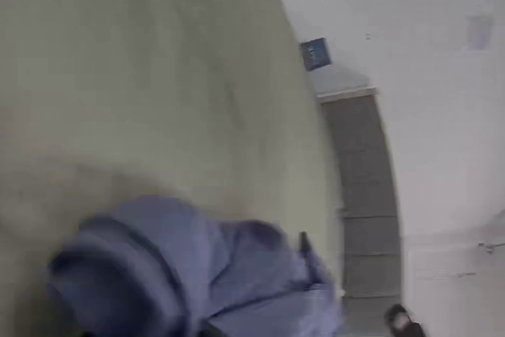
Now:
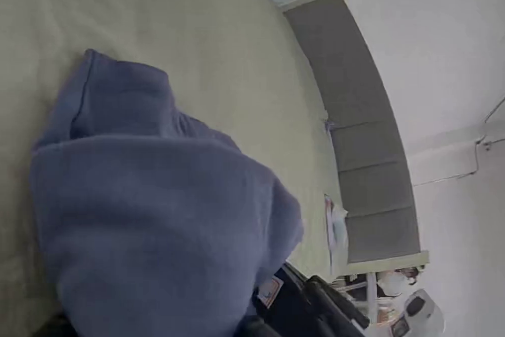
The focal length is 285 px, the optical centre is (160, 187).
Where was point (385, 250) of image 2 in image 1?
[373, 331]
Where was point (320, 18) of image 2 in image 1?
[352, 115]
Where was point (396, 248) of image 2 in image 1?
[382, 331]
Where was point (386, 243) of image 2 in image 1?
[375, 325]
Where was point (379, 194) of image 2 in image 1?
[376, 280]
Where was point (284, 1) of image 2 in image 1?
[324, 93]
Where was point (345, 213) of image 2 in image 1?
[343, 292]
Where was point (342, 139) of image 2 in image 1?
[352, 228]
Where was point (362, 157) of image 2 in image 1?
[366, 246]
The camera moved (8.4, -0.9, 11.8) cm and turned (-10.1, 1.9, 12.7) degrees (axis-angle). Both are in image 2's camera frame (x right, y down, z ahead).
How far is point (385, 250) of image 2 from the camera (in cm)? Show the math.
Match in image 1: (373, 331)
Lens distortion: too large to triangulate
Depth by eye: about 77.1 cm
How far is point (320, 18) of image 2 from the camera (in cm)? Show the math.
Match in image 1: (352, 115)
Lens distortion: too large to triangulate
Depth by eye: about 96.3 cm
